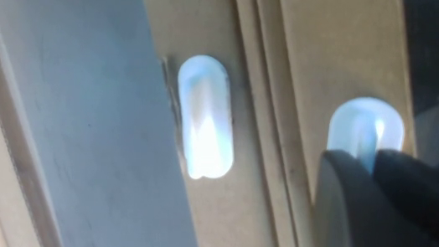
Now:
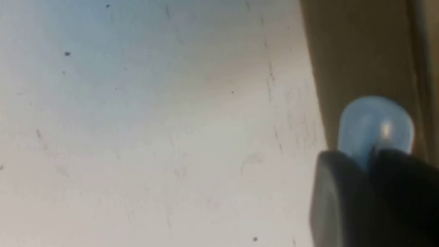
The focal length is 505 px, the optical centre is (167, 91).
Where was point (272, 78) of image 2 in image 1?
out of view
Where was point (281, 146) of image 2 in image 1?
out of view
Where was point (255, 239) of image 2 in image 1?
out of view
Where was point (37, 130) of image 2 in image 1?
out of view
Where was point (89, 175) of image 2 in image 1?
out of view
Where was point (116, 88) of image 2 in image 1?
out of view
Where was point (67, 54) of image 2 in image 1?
out of view
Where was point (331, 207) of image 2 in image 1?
on the gripper
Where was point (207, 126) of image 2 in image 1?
out of view
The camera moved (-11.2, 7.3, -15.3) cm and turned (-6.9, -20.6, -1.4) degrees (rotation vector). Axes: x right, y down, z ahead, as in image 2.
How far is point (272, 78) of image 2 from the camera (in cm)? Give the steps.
Match in image 1: out of view, so can't triangulate
Depth by eye ≈ 38.3 cm
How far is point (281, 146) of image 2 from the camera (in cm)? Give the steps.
Match in image 1: out of view, so can't triangulate
Depth by eye ≈ 39.1 cm
